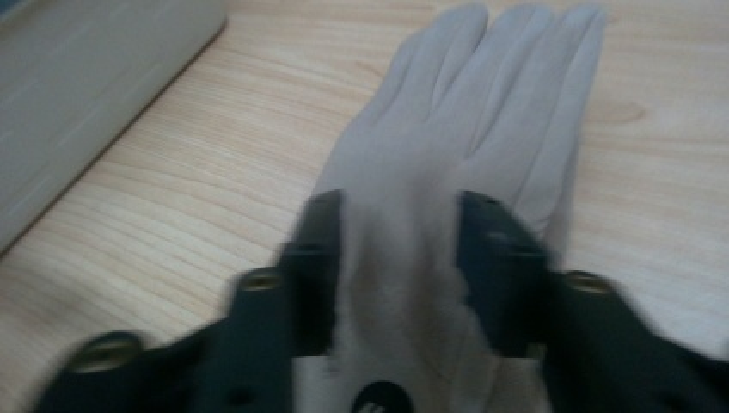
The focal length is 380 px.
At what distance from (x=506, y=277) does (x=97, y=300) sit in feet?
0.554

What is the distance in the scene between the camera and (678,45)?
176 mm

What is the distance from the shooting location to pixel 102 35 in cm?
18.4

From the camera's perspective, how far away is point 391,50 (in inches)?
8.32

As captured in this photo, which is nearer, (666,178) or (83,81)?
(666,178)

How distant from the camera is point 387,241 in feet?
0.331

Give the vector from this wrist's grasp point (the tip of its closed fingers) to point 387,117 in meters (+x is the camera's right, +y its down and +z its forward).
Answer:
(0.000, -0.038, 0.020)

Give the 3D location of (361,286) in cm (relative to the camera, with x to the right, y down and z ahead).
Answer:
(0.0, 2.1, 9.7)

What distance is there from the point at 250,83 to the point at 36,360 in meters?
0.164

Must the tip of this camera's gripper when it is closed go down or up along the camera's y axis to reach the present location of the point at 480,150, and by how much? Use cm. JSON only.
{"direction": "up", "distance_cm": 2.2}

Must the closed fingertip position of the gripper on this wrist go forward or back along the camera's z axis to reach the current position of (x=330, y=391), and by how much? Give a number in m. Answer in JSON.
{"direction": "back", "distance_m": 0.027}

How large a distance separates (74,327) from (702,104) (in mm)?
278

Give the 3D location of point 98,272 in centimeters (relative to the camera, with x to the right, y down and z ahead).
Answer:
(-11.8, 3.0, 16.5)

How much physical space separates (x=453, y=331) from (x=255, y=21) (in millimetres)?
246

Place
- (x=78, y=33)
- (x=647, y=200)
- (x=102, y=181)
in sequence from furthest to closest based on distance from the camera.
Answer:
(x=102, y=181), (x=78, y=33), (x=647, y=200)

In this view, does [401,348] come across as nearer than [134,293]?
Yes

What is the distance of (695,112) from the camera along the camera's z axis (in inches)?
6.09

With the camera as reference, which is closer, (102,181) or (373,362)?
(373,362)

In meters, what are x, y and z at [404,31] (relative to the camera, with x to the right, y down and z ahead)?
(0.024, -0.102, 0.219)

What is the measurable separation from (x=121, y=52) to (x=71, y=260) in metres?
0.109

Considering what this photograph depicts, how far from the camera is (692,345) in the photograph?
4.39 inches

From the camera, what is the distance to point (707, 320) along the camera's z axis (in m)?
0.114

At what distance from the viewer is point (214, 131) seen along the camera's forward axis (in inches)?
7.93

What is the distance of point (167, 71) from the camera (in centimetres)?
22.5

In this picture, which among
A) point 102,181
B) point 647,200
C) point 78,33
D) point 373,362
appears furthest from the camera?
point 102,181

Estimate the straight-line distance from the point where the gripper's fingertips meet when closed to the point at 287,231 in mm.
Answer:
63
